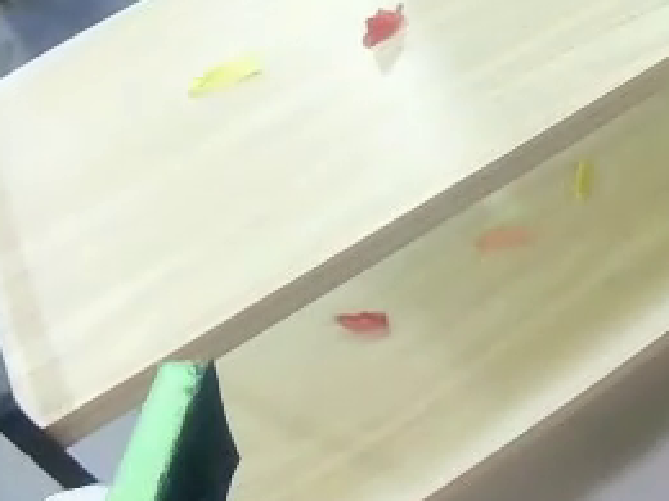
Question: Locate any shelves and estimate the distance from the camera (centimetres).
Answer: column 441, row 14, 35.8cm

